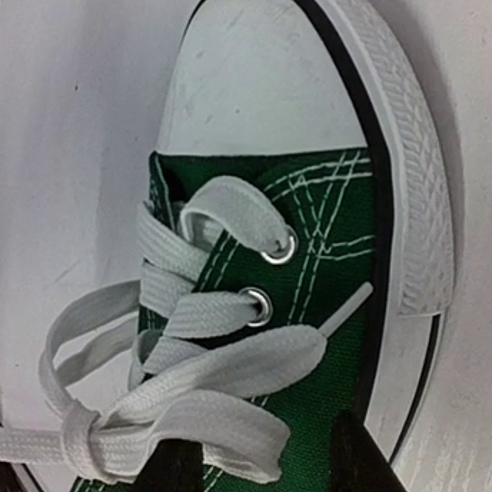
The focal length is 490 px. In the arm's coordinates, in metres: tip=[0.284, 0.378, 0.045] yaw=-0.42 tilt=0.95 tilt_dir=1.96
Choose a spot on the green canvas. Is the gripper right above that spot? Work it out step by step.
Green canvas: at (313, 215)
Where the gripper would land: (277, 427)
Gap right in the image ≈ 0.002 m
Gap up in the image ≈ 0.045 m
Image right, in the arm's axes = (cos(yaw), sin(yaw)) = (cos(-0.42), sin(-0.42)) = (0.913, -0.408)
Image up, in the arm's axes = (-sin(yaw), cos(yaw)) = (0.408, 0.913)
Move = gap right · image right + gap up · image up = 0.002 · (0.913, -0.408) + 0.045 · (0.408, 0.913) = (0.020, 0.040) m
New position = tip + move = (0.284, 0.378) + (0.020, 0.040) = (0.304, 0.418) m
Distance to move = √(0.020² + 0.040²) = 0.045 m
Lined up (within 0.02 m)? 0.045 ≥ 0.02, so no
